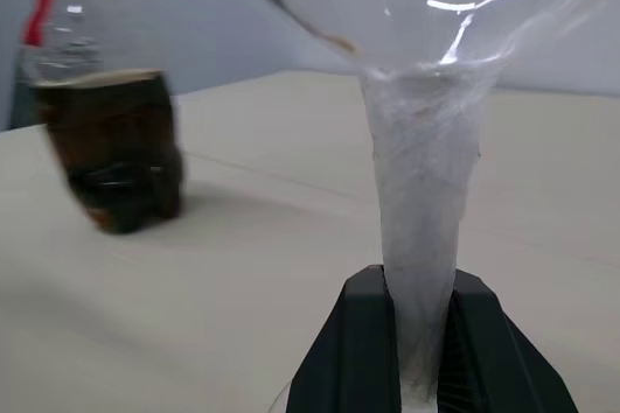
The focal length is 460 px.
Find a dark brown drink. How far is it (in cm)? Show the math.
Pixel: (110, 124)
Edge pixels: (99, 77), (128, 231)
Apparent size = sqrt((128 - 99)^2 + (231 - 77)^2) = 157 px
True size ≈ 9.5 cm
Depth = focal length * true size / apparent size = 460 * 9.5 / 157 = 27.8 cm
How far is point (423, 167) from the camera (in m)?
0.07
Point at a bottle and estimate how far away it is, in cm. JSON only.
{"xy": [97, 78], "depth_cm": 25.5}
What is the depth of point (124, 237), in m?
0.30
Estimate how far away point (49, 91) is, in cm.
25.0
